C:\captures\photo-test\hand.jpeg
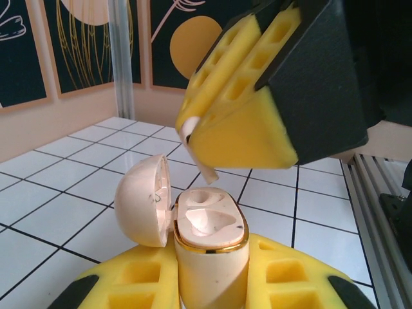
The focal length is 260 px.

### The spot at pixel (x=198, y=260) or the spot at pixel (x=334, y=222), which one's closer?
spot at pixel (x=198, y=260)

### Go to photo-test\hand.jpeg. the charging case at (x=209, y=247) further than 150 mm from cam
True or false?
False.

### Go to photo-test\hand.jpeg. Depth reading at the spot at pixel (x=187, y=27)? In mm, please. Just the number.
720

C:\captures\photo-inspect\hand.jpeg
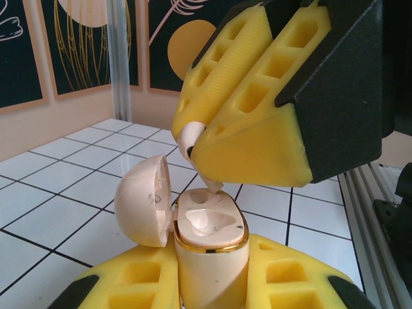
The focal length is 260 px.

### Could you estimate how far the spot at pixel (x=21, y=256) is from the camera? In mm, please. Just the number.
332

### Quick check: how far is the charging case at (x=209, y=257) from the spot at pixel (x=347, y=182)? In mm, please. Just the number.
621

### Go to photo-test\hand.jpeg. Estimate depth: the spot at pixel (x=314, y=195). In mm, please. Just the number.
494

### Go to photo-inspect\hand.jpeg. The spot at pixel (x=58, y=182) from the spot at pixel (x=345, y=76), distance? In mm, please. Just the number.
535

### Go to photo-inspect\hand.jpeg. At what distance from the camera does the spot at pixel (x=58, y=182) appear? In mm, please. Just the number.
490

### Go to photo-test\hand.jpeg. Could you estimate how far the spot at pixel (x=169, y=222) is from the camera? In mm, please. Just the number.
81

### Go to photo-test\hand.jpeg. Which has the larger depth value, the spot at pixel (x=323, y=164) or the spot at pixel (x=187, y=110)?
spot at pixel (x=323, y=164)

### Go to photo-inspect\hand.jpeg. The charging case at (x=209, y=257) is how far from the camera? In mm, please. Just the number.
66

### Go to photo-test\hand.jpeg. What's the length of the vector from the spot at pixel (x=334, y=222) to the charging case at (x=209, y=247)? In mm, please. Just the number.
429

